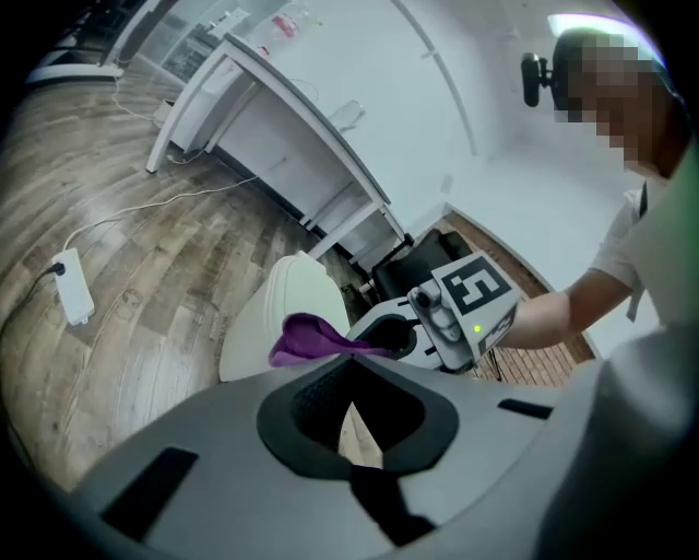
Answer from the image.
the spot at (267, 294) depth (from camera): 301 mm
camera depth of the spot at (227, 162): 1070 mm
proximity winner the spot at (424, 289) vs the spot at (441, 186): the spot at (424, 289)
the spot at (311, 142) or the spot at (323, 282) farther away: the spot at (311, 142)
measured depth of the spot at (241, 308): 601 mm
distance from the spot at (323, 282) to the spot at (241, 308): 427 mm
